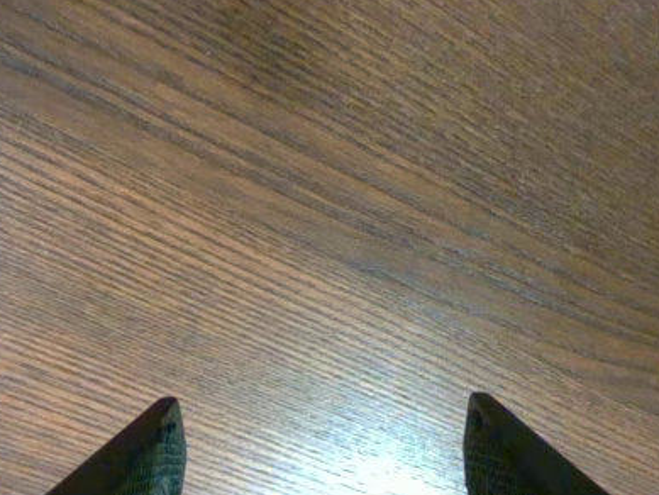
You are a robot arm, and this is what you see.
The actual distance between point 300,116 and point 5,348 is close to 9.3 cm.
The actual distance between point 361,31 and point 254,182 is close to 4.6 cm.
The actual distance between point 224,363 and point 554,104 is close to 11.4 cm.
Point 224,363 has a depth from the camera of 14.8 cm.
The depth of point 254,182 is 13.8 cm.
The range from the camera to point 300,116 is 13.6 cm.
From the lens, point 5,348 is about 13.6 cm away.
